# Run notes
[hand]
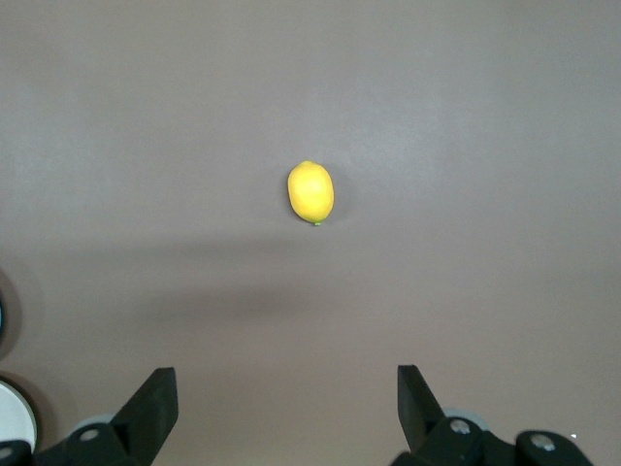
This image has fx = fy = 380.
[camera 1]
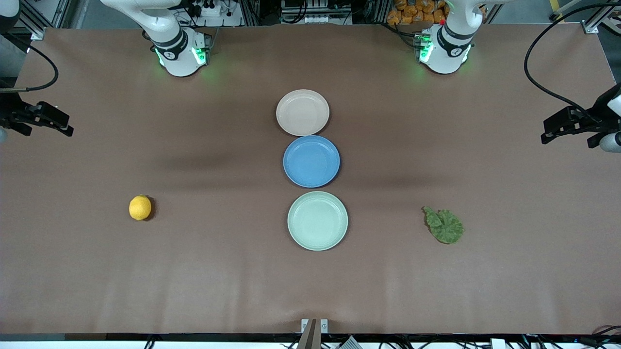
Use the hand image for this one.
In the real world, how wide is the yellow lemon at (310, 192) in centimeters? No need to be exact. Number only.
7
